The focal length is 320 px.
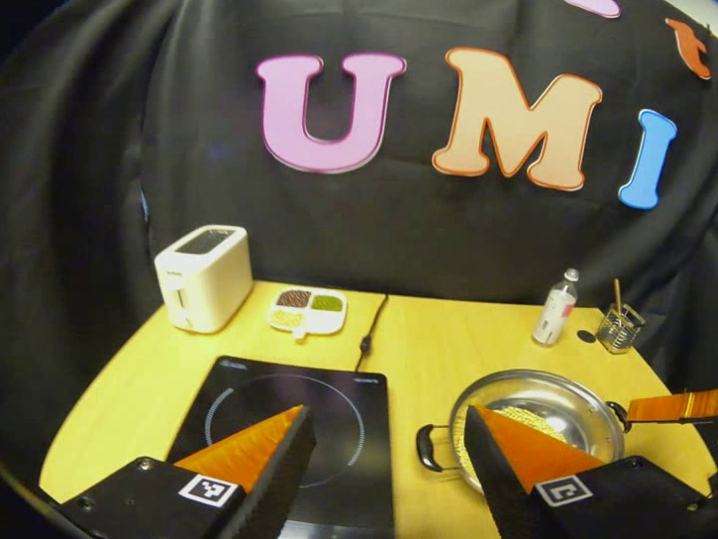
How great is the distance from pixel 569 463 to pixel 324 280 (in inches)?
27.38

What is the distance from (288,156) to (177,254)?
0.317 m

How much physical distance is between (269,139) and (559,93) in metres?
0.616

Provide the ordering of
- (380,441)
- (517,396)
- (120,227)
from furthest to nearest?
(120,227) → (517,396) → (380,441)

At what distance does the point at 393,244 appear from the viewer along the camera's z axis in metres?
0.683

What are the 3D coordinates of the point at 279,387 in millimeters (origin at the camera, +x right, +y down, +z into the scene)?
(-114, 185, 405)

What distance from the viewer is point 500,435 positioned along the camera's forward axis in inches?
4.02

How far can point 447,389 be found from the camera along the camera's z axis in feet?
1.548

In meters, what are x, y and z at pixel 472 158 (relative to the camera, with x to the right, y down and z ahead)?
(0.217, -0.249, 0.555)

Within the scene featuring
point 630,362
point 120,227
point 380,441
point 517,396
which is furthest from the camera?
point 120,227

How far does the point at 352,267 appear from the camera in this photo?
28.38 inches

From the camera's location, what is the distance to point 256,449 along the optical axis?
0.098 metres

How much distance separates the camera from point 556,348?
55.5cm

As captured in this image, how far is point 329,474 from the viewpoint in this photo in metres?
0.286

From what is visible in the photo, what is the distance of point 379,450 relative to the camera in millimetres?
321

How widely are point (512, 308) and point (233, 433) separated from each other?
666 mm

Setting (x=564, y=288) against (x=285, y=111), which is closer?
(x=564, y=288)

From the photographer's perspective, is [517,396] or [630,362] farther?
[630,362]

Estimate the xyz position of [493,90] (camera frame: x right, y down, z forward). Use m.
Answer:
(0.247, -0.394, 0.478)

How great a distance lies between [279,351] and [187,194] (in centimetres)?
49.3

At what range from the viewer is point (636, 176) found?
505 millimetres

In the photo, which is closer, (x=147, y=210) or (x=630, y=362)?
(x=630, y=362)

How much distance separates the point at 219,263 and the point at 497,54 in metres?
0.708
